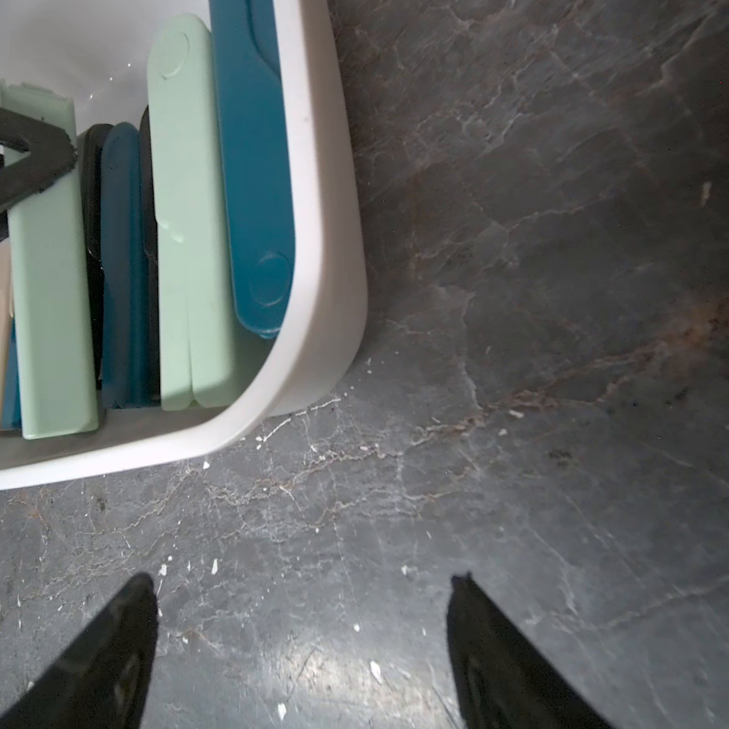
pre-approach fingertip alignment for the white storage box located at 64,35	left by 14.2 cm; up by 13.4 cm
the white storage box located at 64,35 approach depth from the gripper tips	22.9 cm
